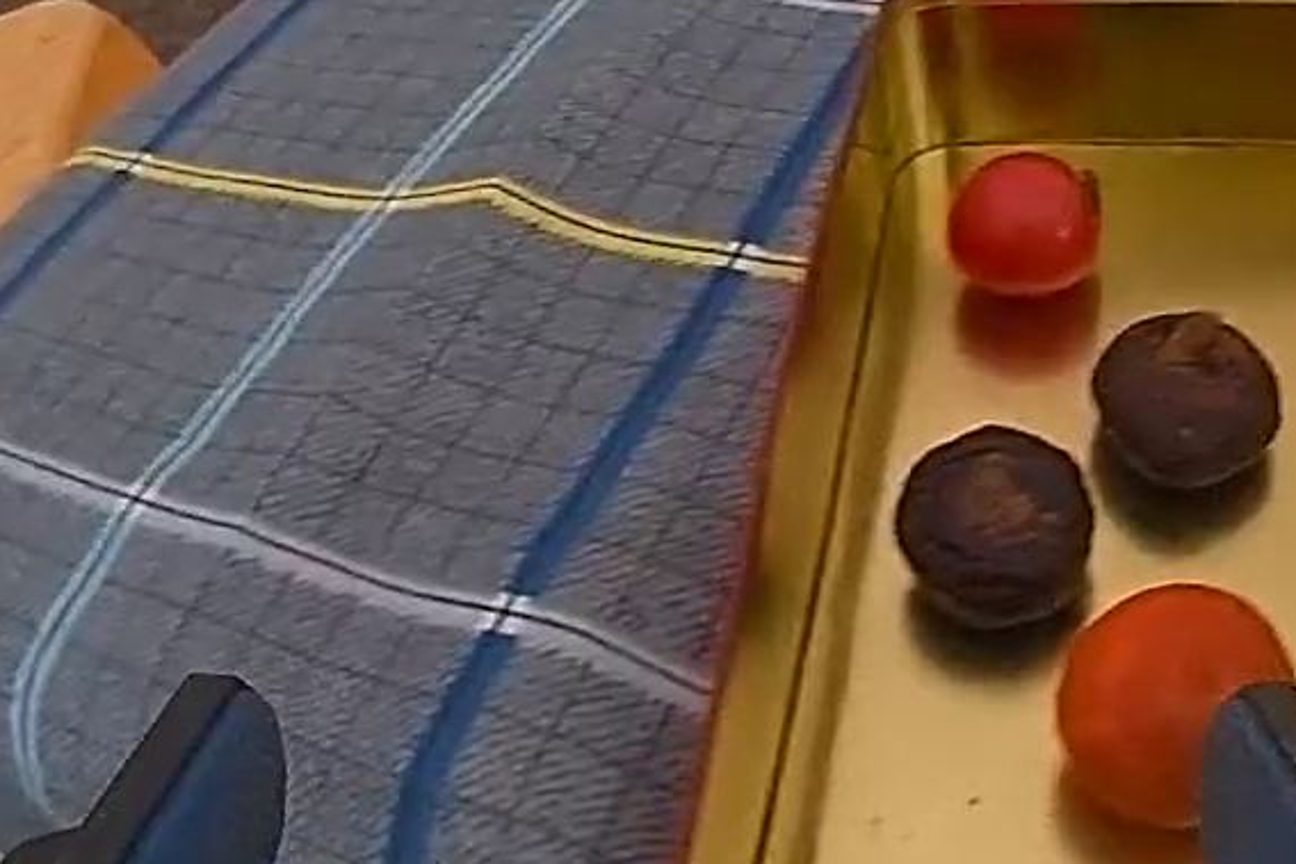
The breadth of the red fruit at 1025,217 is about 0.031m.
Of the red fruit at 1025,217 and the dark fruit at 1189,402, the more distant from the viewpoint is the red fruit.
